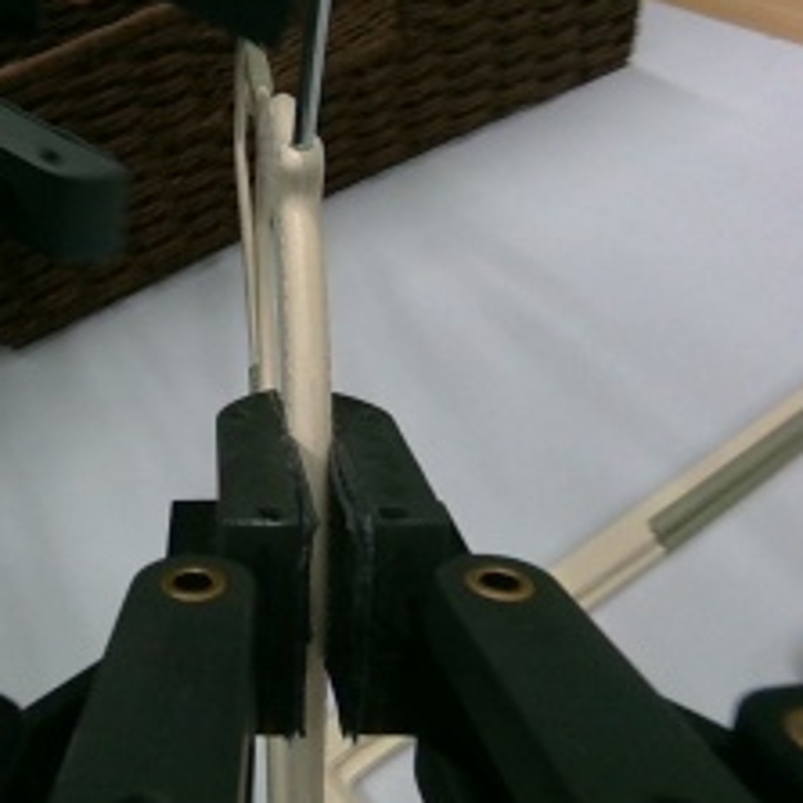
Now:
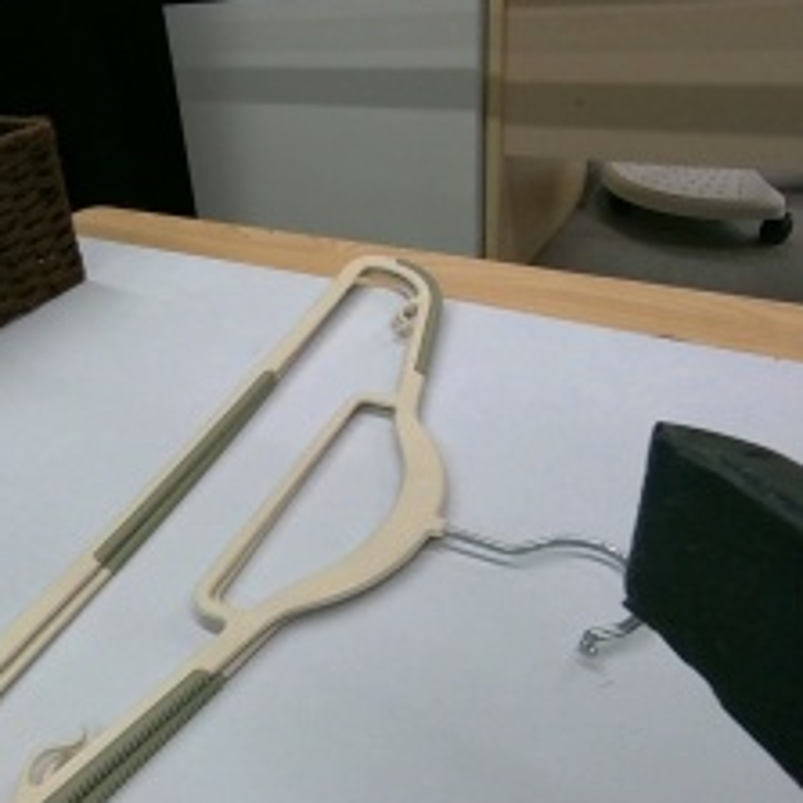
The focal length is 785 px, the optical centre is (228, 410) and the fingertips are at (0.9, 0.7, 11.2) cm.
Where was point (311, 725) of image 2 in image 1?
out of view
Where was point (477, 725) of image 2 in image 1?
out of view
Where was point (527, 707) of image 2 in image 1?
out of view
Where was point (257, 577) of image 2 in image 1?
out of view
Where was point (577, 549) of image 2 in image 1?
out of view
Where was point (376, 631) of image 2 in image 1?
out of view
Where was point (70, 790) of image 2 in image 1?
out of view
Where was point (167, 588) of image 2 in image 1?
[760, 611]
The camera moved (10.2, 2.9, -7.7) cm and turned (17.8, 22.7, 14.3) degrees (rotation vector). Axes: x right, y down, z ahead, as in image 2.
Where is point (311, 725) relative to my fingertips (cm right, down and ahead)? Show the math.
Same point in image 1: out of view, so can't triangulate
Depth ≈ 26.0 cm
Right of the camera = (x - centre x) × depth / focal length = (311 - 228) × 26.0 / 785 = 2.7 cm
Down from the camera = (y - centre y) × depth / focal length = (725 - 410) × 26.0 / 785 = 10.4 cm
Offset = (right, down, depth) - fingertips = (2.7, 10.4, 26.0) - (0.9, 0.7, 11.2) = (1.8, 9.7, 14.8) cm
Would the fingertips close on that exact spot? no
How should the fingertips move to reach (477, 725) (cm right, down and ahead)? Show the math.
Same point in image 1: out of view, so can't triangulate
Depth ≈ 25.1 cm
Right of the camera = (x - centre x) × depth / focal length = (477 - 228) × 25.1 / 785 = 8.0 cm
Down from the camera = (y - centre y) × depth / focal length = (725 - 410) × 25.1 / 785 = 10.1 cm
Offset = (right, down, depth) - fingertips = (8.0, 10.1, 25.1) - (0.9, 0.7, 11.2) = (7.1, 9.4, 13.9) cm
Would the fingertips close on that exact spot? no
